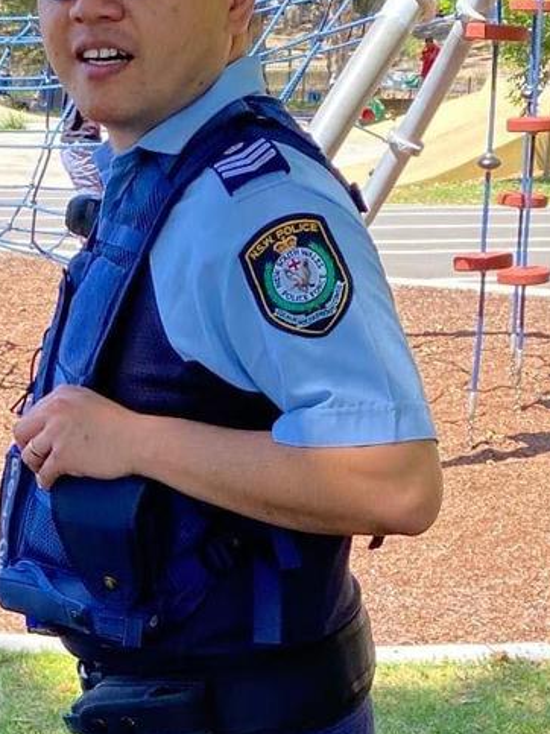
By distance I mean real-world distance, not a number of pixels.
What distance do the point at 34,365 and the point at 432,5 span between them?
4913 millimetres

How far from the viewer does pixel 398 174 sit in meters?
7.64

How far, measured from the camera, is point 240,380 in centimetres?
153

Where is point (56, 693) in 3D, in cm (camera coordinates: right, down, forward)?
(-63, 94, 439)

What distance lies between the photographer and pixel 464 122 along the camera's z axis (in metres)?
22.4

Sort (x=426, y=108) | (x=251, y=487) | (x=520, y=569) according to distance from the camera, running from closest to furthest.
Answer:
(x=251, y=487) → (x=520, y=569) → (x=426, y=108)

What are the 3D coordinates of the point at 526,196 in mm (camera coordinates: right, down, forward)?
(1267, -857, 7643)

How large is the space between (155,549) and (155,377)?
0.18m

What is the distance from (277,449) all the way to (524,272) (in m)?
6.11

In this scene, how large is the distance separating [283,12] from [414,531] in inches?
256

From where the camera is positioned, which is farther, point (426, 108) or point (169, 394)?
point (426, 108)

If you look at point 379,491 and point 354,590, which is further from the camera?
point 354,590

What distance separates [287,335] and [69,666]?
331 cm

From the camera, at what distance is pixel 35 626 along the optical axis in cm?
175

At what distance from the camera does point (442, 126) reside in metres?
22.4

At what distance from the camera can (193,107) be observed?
166cm

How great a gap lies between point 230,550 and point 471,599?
390 centimetres

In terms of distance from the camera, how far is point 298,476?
149 centimetres

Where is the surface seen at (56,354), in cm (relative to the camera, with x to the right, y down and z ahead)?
(-24, -1, 170)

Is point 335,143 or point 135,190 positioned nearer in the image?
point 135,190

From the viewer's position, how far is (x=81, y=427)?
155cm

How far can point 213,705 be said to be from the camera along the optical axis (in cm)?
161

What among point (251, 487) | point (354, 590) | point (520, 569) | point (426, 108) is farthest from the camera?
point (426, 108)
